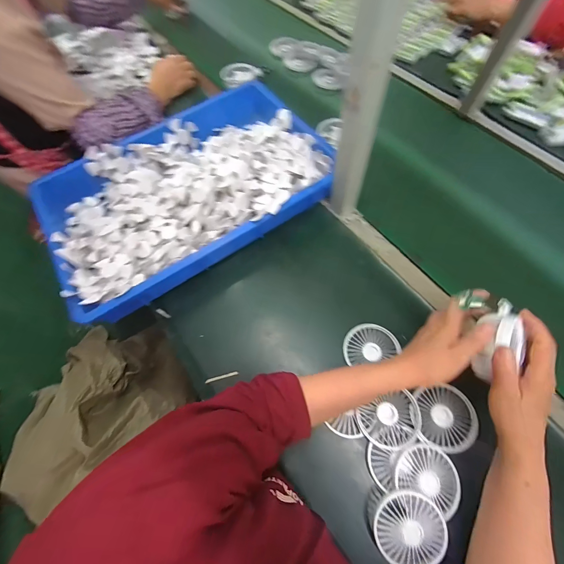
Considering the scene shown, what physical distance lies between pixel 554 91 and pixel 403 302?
69.6 cm

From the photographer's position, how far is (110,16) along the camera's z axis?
2.774ft

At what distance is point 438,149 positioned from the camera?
650 millimetres

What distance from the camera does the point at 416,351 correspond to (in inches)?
13.57

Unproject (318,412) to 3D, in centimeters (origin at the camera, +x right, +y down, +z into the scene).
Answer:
(4.7, 16.8, 35.5)

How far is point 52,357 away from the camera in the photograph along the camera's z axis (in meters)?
1.43

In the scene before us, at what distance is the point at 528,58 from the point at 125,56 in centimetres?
111.7

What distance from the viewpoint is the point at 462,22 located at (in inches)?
33.69

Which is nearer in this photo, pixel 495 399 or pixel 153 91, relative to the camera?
pixel 495 399

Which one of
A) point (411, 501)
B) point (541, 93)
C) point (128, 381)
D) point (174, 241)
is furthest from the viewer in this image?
point (128, 381)

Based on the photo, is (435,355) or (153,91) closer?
(435,355)

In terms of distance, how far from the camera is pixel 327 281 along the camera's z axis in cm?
57.9

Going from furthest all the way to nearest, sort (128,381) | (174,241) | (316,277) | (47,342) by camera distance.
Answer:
(47,342) > (128,381) > (316,277) > (174,241)

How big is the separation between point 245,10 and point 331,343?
1144 millimetres

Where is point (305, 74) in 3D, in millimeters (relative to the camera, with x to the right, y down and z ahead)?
(65, -587, 778)

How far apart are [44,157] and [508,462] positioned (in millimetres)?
1088

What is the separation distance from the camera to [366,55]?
32.5cm

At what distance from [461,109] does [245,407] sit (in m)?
0.84

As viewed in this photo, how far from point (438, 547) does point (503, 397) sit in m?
0.21

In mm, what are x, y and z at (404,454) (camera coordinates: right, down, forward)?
(169, 239, 380)

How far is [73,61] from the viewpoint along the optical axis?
2.823ft

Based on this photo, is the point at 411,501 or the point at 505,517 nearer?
the point at 505,517

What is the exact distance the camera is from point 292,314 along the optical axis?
59.8 cm
